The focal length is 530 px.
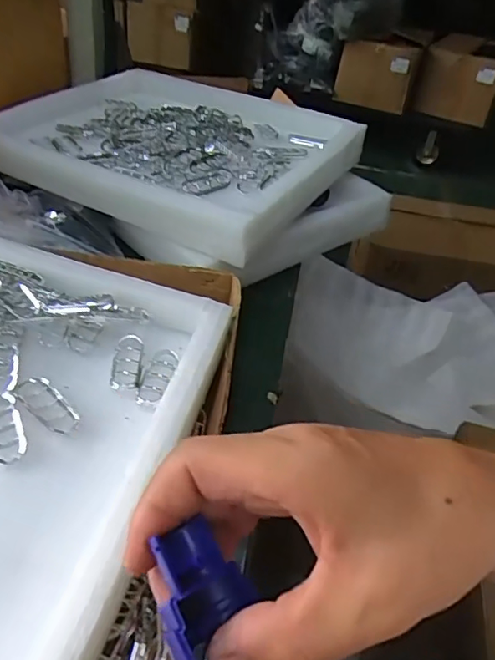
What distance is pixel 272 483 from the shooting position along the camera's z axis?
0.187 metres

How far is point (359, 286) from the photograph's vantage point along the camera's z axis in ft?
3.743

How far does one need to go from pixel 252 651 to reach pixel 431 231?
157.9 cm

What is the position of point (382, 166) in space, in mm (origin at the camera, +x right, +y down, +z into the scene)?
(691, -838, 2717)

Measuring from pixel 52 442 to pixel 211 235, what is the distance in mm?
227

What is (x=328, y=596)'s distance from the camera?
0.593 feet

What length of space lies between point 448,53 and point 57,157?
2.469 m

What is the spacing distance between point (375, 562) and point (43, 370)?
248 mm

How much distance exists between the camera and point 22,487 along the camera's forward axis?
0.283m

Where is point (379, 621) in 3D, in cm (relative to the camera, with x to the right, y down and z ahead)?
(4.3, 9.4, 17.8)

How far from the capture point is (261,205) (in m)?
0.482

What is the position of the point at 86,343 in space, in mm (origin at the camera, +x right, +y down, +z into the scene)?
(-114, 10, 377)

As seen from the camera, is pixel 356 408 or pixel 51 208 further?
pixel 356 408

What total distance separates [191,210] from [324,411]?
42.3cm

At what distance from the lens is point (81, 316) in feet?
1.241

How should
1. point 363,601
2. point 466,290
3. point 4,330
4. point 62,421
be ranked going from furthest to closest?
point 466,290 > point 4,330 > point 62,421 > point 363,601

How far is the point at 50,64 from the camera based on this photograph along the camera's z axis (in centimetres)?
65.7

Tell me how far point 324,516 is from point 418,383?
85.8 centimetres

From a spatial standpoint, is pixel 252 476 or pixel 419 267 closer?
pixel 252 476

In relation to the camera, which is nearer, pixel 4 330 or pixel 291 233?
pixel 4 330

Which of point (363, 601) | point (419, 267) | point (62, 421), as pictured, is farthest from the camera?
point (419, 267)

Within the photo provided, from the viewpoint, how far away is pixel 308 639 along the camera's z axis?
17.8 cm

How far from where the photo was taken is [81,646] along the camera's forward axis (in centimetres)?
21.1
